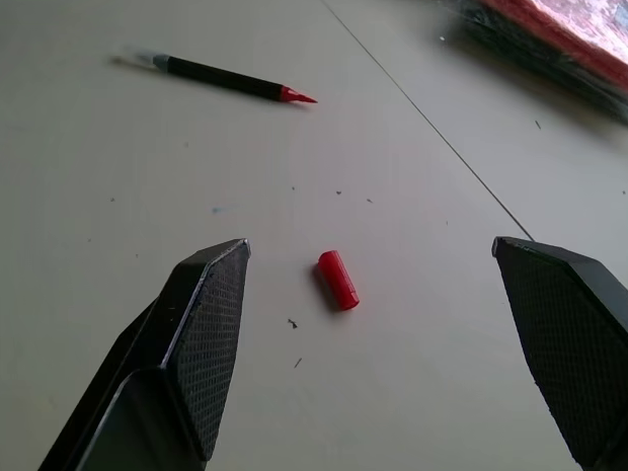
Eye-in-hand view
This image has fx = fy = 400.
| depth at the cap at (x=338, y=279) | 20.1 centimetres |
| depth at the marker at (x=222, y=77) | 28.4 centimetres |
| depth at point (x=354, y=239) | 23.3 centimetres |
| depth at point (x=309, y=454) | 15.7 centimetres |
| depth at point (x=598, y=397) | 6.4 centimetres |
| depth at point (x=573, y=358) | 7.0 centimetres |
